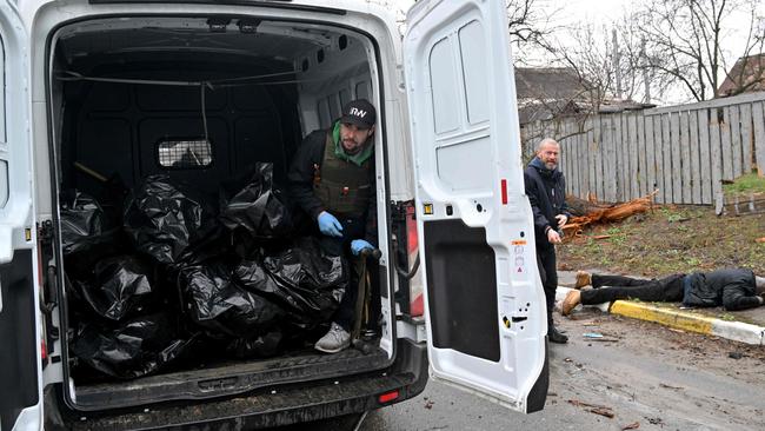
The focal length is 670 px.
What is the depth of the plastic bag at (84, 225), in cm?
376.6
